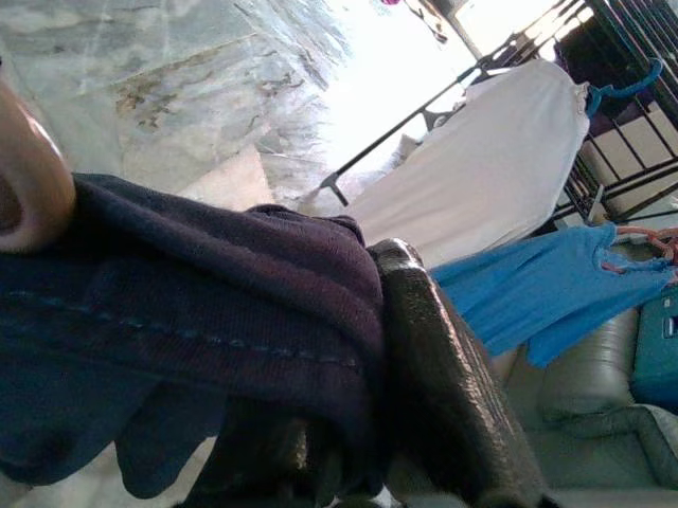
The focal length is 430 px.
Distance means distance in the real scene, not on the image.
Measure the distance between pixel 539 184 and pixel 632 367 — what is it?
31.23 inches

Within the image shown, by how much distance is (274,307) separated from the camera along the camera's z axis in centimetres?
6.0

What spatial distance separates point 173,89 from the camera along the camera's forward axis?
1176mm

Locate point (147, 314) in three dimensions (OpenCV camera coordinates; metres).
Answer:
(-0.027, 0.009, 0.060)

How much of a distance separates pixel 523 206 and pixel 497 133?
135 millimetres

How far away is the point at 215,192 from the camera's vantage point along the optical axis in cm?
111.3

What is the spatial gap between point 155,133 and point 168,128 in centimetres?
4.5

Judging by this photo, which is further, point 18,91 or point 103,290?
point 18,91

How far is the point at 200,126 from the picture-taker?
118.1 centimetres

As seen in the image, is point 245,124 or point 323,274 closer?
point 323,274

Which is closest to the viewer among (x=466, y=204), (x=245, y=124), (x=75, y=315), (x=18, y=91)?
(x=75, y=315)

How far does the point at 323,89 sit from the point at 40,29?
913 millimetres

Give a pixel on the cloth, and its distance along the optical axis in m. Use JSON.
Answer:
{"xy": [201, 308], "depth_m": 0.060}

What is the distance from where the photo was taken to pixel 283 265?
0.064 meters

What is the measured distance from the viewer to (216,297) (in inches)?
2.40

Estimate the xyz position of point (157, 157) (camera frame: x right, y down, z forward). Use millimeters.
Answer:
(-444, -224, 1049)

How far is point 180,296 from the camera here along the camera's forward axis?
2.40 inches

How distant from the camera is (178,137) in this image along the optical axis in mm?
1114
